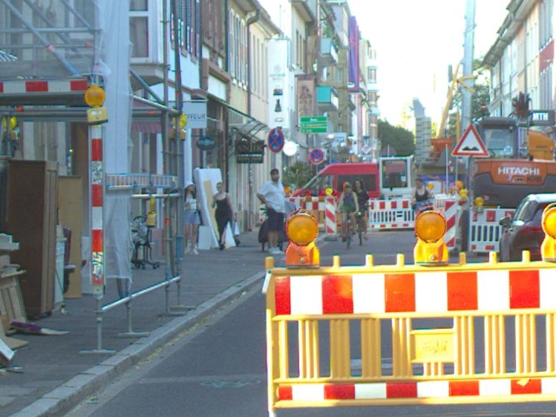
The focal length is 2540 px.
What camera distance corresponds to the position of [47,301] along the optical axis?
28050mm

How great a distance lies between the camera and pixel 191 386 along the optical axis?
20.5 meters

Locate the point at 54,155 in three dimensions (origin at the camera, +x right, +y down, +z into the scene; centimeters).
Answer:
(-298, -70, 3388)

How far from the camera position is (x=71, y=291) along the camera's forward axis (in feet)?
94.2

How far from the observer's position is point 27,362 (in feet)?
69.5

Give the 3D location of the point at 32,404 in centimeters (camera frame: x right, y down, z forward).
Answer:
(-173, 137, 1798)

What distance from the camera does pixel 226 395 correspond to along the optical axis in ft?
64.6

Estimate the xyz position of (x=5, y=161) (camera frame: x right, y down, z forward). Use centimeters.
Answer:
(-302, -52, 2822)

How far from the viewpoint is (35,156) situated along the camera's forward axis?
28499 millimetres

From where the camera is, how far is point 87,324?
27.4m

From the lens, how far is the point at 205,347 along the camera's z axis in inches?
999

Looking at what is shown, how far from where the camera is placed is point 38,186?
92.5 ft
